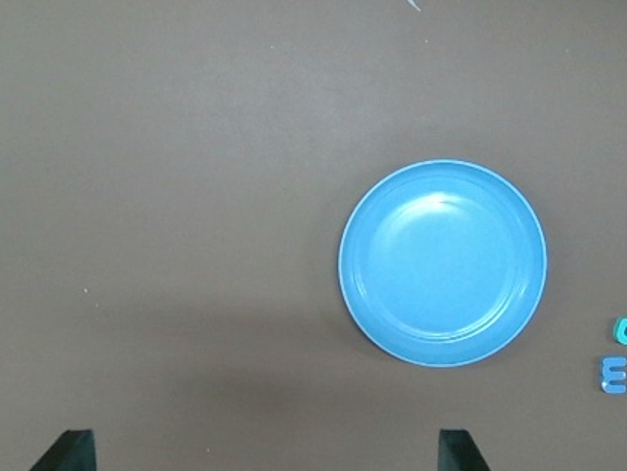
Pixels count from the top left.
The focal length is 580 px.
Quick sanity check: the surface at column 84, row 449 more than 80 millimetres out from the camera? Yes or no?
Yes
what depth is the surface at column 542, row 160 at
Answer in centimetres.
57 centimetres
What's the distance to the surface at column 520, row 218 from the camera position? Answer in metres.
0.55 metres
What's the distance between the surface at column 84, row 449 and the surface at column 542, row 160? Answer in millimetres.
525 millimetres
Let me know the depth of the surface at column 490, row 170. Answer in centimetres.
57 centimetres
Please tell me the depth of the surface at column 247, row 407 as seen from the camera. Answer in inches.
23 inches
